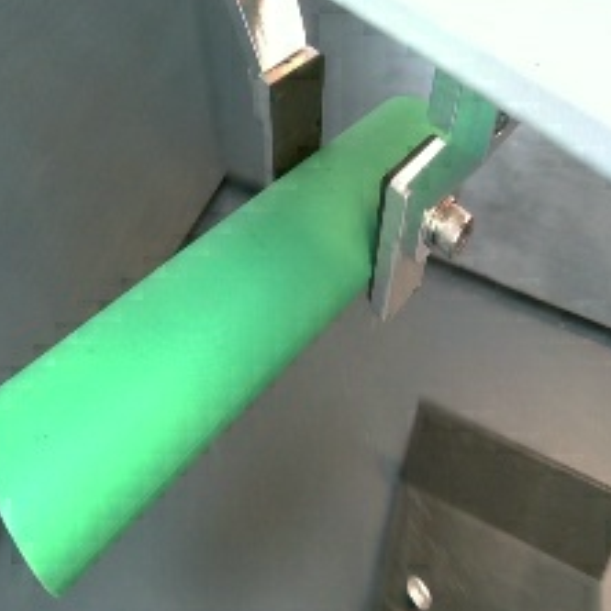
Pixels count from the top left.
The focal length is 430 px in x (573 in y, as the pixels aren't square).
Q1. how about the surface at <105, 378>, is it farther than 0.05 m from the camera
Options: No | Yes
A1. Yes

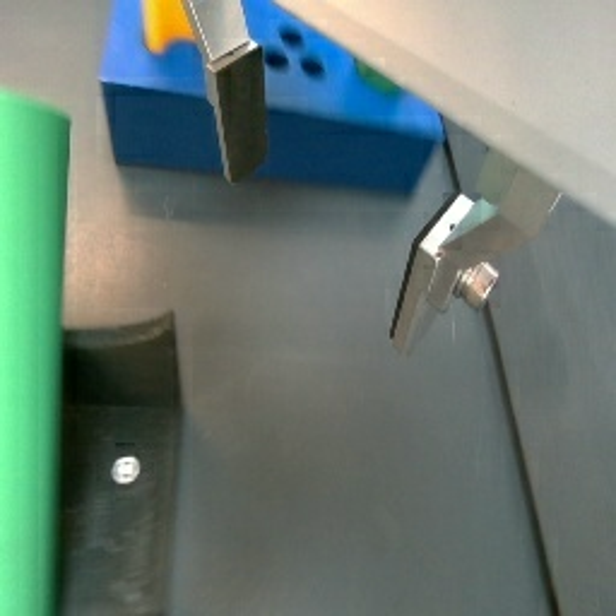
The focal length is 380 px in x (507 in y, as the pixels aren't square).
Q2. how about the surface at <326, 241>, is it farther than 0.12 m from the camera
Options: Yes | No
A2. Yes

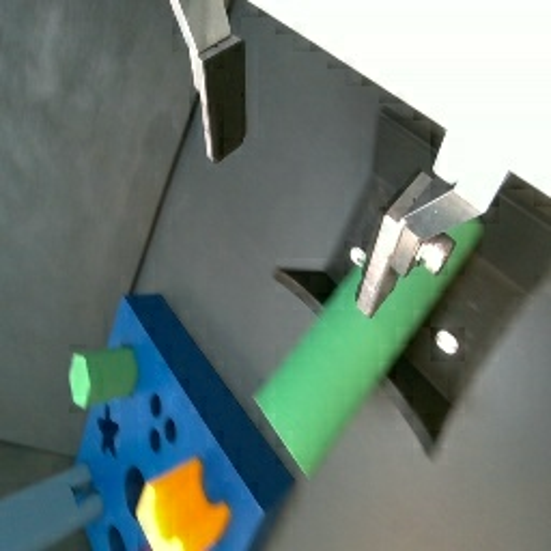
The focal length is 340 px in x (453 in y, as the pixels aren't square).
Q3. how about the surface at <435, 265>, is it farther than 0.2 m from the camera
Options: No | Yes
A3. No

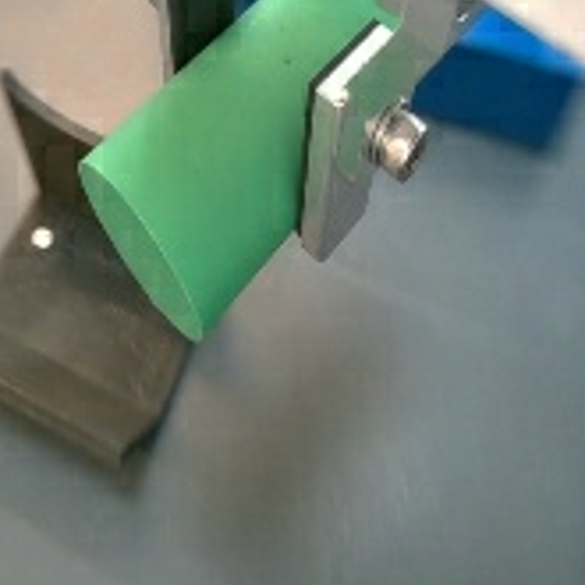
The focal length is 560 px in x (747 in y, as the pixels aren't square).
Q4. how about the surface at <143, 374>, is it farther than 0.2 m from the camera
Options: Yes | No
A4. Yes

